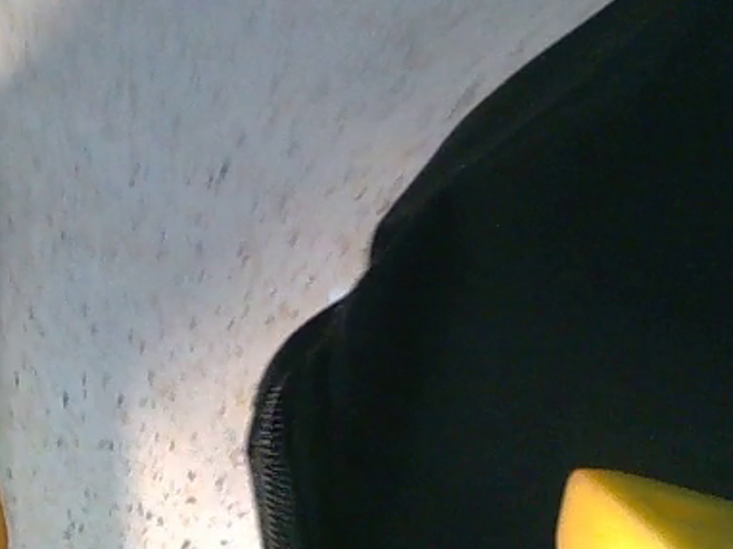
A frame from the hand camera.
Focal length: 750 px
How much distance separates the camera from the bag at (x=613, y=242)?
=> 15.5 cm
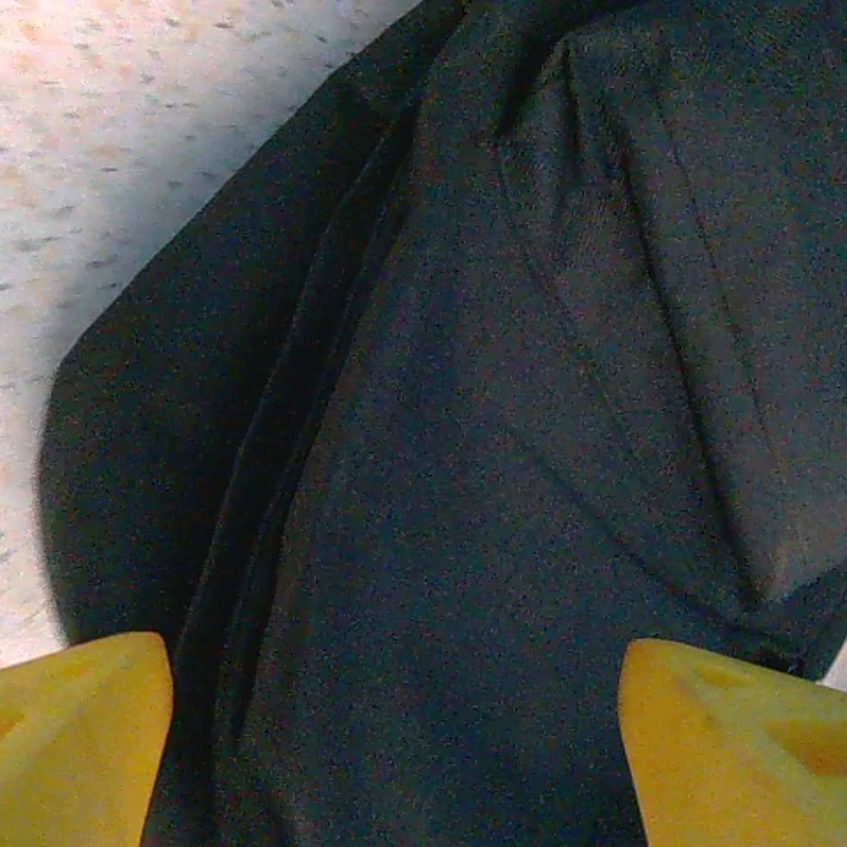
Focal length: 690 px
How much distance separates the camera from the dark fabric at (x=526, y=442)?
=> 20.4 cm
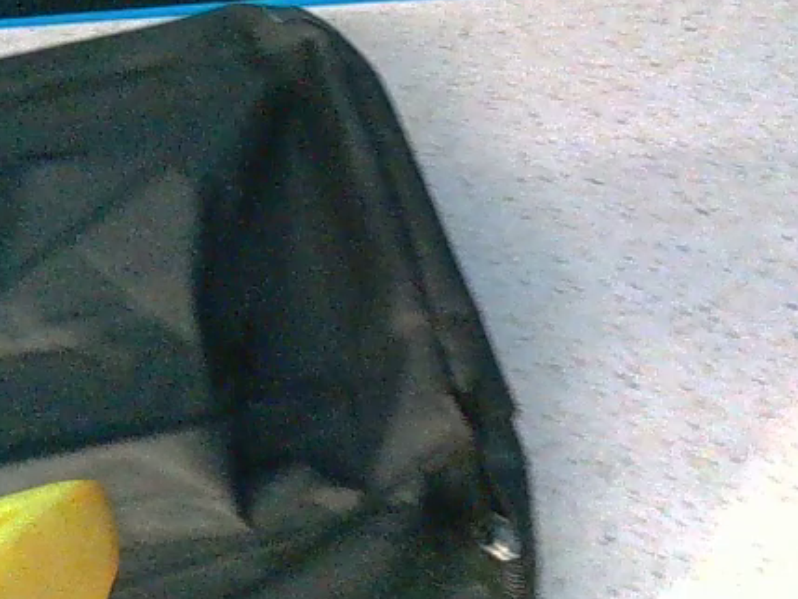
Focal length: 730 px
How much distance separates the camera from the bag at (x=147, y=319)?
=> 25.6 cm
